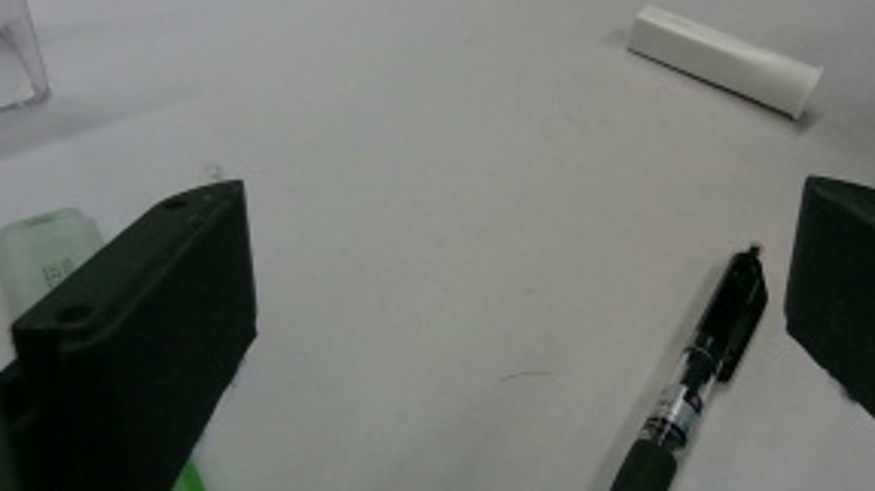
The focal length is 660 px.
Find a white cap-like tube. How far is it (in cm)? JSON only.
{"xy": [672, 41], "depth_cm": 32.4}
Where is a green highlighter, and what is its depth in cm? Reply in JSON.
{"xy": [50, 242], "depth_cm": 17.6}
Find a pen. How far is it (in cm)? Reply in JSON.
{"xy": [708, 358], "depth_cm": 18.9}
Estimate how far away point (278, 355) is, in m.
0.176
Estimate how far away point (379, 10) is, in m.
0.325
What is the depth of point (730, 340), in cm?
19.7
